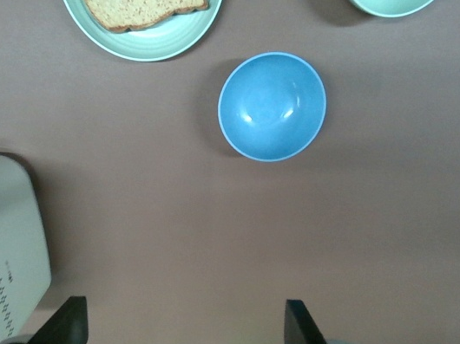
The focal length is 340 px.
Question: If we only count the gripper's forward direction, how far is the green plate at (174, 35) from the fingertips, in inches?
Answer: 11.4in

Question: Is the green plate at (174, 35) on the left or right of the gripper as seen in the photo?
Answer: left

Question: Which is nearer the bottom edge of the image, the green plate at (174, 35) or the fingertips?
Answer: the fingertips

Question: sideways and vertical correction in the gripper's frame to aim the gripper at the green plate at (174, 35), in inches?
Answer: 1.3in left, 9.4in up

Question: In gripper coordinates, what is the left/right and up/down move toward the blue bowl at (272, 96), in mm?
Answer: 99mm right, 165mm up

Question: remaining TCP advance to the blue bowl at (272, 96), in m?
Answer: 0.312m

